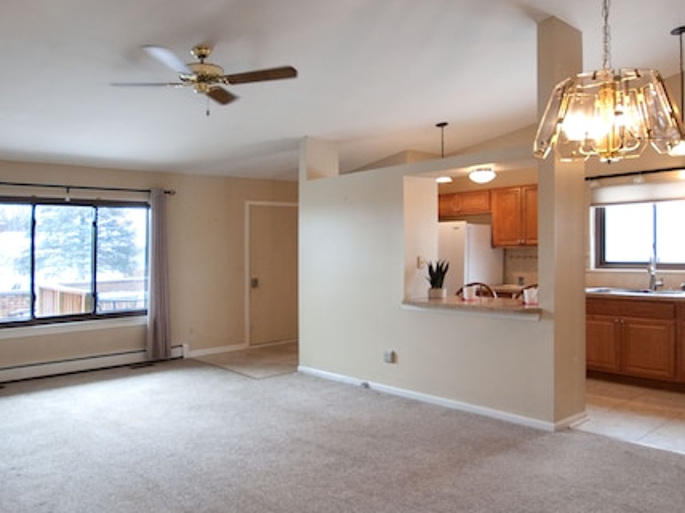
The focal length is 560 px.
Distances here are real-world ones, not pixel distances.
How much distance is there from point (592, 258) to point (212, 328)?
473 centimetres

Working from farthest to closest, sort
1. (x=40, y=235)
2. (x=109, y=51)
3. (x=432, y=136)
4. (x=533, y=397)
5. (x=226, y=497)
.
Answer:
(x=432, y=136)
(x=40, y=235)
(x=533, y=397)
(x=109, y=51)
(x=226, y=497)

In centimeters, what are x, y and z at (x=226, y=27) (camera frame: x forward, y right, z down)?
(364, -77, -150)

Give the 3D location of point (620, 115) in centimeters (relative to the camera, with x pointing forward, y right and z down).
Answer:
(270, 123, -63)

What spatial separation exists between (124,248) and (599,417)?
208 inches

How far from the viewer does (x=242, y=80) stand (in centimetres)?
346

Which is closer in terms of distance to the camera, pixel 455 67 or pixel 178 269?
pixel 455 67

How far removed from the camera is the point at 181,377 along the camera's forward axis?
5944 mm

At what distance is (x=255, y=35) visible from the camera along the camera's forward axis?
3810mm

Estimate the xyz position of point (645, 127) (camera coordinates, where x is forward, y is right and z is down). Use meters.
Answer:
(2.73, 1.35, -0.58)

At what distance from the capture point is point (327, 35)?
13.3ft

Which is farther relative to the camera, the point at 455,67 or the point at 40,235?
the point at 40,235

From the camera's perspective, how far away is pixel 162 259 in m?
6.74

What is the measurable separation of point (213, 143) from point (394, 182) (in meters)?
2.02

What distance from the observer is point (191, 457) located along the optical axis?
3.62 metres

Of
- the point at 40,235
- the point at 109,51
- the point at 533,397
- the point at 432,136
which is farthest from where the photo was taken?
the point at 432,136

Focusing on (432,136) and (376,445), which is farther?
(432,136)

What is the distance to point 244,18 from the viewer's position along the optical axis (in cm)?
357

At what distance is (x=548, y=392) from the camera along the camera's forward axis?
4.36m

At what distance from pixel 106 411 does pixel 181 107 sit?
2.75 meters

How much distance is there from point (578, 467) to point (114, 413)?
3478 mm

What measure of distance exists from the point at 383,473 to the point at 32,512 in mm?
1971

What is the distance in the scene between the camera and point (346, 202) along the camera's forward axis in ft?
19.3
